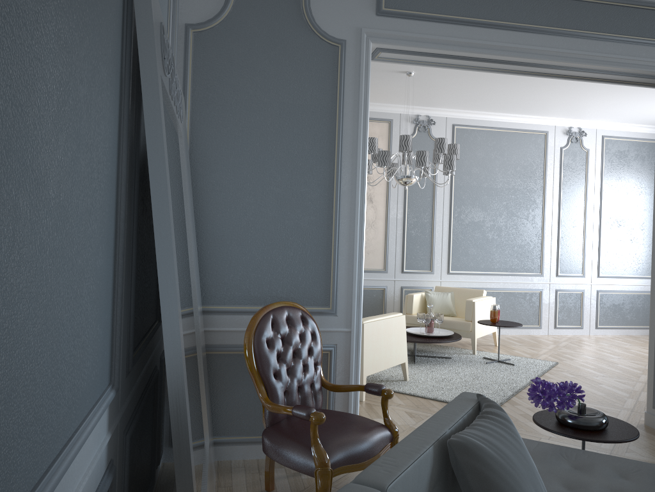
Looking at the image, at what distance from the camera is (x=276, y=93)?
2.91m

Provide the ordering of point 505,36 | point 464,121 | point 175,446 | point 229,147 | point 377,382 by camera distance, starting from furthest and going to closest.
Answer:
1. point 464,121
2. point 377,382
3. point 505,36
4. point 229,147
5. point 175,446

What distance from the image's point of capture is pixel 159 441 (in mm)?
2559

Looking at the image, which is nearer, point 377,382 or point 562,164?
point 377,382

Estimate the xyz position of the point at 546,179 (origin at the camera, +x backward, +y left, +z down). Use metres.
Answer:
(-7.19, -2.78, -0.72)

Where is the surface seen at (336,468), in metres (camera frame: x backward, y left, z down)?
(-2.24, -0.04, 0.92)

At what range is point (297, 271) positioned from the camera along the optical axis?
9.63 feet

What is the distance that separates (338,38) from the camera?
2970 mm

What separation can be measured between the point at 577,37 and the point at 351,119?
142cm

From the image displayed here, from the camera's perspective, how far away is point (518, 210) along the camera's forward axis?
7.13m

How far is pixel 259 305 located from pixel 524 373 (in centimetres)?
307

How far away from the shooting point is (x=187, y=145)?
270cm

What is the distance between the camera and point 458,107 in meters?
6.76

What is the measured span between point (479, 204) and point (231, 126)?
4.79 metres

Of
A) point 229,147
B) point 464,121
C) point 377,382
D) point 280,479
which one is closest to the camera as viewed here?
point 280,479

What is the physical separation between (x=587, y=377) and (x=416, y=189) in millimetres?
2880

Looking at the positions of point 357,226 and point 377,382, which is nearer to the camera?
point 357,226

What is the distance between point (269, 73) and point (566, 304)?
576 cm

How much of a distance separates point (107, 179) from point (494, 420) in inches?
45.8

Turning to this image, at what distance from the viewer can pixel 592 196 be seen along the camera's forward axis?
7.33 metres

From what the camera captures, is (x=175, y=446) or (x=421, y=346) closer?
(x=175, y=446)

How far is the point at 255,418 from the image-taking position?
9.51ft

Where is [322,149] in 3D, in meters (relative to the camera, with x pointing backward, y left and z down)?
(-2.96, 0.03, -0.45)
